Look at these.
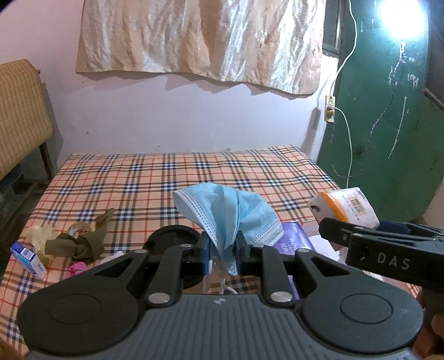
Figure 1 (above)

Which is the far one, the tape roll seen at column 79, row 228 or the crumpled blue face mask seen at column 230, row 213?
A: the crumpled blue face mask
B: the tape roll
B
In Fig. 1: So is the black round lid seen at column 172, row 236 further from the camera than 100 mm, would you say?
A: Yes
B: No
A
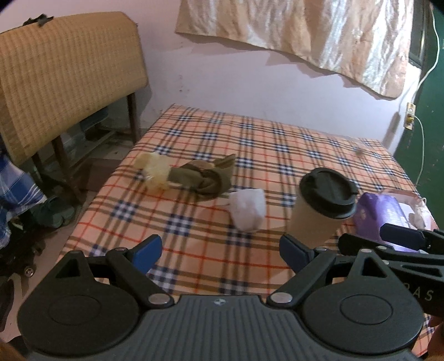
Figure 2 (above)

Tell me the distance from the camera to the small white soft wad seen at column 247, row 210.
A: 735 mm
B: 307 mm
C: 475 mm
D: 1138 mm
B
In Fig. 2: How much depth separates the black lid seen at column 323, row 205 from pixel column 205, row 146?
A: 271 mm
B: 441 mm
A
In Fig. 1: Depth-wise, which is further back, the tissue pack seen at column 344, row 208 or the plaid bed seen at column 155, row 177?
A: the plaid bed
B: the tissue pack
A
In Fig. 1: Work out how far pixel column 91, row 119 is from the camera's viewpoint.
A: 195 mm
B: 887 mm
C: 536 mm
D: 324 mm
B
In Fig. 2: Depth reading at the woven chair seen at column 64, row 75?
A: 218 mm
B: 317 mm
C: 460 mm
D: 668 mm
C
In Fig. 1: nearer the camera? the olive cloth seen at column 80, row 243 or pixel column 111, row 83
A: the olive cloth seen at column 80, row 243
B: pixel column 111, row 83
A
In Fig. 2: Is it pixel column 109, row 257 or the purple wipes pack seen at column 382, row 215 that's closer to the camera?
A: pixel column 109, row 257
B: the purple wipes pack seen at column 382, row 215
A
